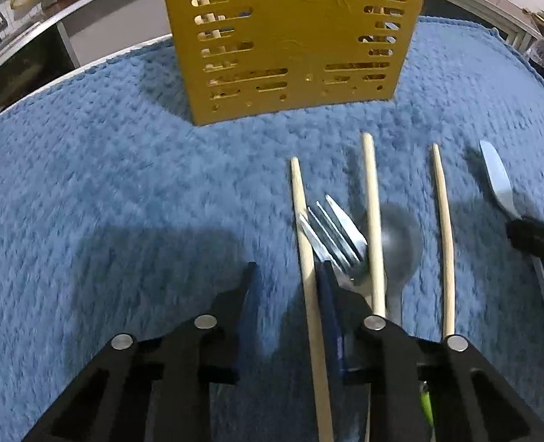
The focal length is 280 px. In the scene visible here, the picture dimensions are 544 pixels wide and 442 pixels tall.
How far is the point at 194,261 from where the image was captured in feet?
0.432

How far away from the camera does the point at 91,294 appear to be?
0.399ft

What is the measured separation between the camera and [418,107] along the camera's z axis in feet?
0.604

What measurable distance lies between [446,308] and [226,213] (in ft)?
0.407

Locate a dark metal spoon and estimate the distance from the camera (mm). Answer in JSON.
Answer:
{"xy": [399, 240], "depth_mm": 134}

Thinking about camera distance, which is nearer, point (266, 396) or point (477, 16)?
point (266, 396)

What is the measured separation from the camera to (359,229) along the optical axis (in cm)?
13.8

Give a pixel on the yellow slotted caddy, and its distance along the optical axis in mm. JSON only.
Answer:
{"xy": [293, 28], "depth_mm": 126}

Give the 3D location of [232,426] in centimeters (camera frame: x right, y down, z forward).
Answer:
(-1.8, 9.0, 9.6)

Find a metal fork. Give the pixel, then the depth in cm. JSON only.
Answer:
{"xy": [336, 235], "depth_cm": 13.2}

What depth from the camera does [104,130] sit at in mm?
176

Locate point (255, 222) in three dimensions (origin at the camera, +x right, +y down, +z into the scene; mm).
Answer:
(-8, 1, 141)

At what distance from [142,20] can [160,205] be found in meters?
0.990

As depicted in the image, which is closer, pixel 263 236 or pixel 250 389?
pixel 250 389

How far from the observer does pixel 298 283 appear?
0.127 meters

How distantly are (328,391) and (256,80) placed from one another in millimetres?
170

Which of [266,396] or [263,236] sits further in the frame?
[263,236]

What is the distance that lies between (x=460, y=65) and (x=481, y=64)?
5.4cm

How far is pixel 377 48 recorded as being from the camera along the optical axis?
0.477ft

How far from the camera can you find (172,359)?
65mm
